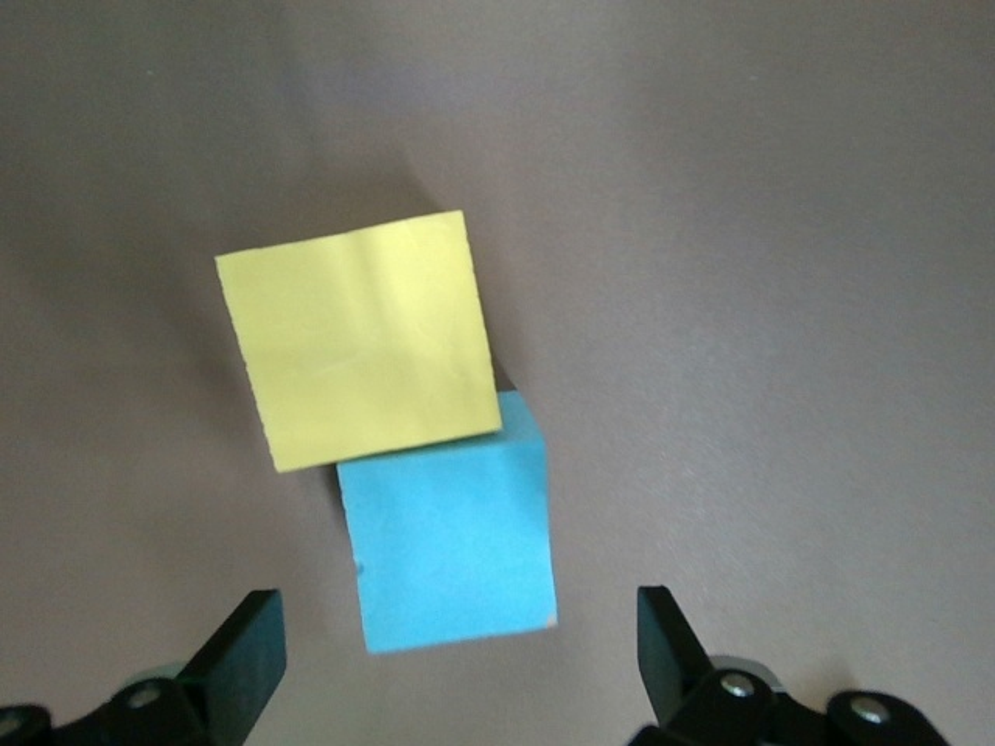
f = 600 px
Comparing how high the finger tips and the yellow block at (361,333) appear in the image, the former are lower.
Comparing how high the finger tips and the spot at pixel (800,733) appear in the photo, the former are higher.
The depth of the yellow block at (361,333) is 15.7 centimeters.
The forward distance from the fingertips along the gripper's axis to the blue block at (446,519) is 1.3 centimeters.
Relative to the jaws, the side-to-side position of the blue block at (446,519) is 0.5 centimeters left.
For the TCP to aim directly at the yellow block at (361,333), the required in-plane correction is 2.6 centimeters left and 7.1 centimeters up.
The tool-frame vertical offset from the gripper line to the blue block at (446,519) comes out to 1.7 centimeters up.
